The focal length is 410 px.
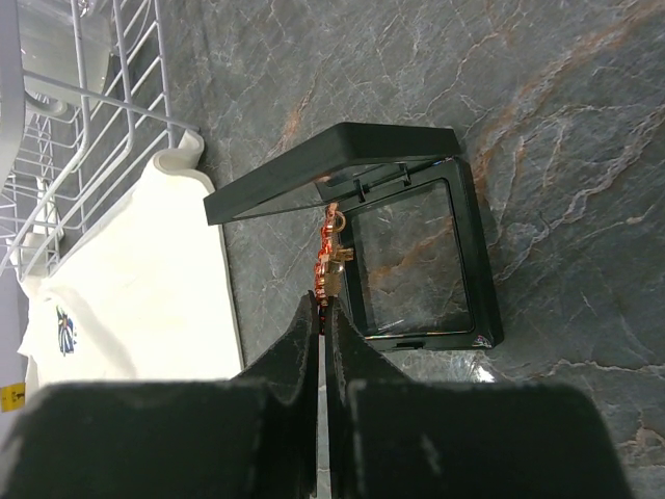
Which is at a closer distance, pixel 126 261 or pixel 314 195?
pixel 314 195

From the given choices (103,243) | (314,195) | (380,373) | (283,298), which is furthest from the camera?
(103,243)

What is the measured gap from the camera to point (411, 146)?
0.399 feet

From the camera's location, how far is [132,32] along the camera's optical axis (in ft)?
1.116

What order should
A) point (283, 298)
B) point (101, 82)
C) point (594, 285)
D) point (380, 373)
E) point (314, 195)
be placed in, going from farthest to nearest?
point (101, 82) > point (283, 298) > point (314, 195) > point (594, 285) > point (380, 373)

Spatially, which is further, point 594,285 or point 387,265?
point 387,265

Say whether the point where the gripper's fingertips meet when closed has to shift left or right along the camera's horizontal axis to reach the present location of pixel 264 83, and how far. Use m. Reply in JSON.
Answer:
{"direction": "left", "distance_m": 0.037}

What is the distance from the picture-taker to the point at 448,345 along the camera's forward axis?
0.497ft

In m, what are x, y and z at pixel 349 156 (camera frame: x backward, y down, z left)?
(-0.099, -0.023, -0.005)

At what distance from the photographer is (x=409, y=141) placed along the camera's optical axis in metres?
0.121

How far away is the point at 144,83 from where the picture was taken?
13.43 inches

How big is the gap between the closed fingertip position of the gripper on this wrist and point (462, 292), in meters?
0.052

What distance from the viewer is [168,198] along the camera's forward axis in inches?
12.01

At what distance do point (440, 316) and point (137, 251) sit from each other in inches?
11.43

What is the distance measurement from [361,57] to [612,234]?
0.130m

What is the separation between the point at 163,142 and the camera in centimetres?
32.3

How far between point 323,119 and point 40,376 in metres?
0.667

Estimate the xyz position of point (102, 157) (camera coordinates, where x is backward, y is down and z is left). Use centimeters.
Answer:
(-40.8, -9.4, 23.1)

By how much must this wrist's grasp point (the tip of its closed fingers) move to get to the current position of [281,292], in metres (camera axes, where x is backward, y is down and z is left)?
(-0.081, 0.003, 0.026)

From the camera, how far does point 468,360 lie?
0.154 meters

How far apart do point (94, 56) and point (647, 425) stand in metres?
0.428

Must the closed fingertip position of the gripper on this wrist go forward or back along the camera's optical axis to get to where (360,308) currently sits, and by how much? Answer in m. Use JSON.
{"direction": "forward", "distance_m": 0.035}

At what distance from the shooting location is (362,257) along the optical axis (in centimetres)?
18.6

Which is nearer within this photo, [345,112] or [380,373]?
[380,373]

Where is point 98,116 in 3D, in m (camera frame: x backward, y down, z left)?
(-0.415, -0.138, 0.239)

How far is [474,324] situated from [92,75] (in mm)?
374
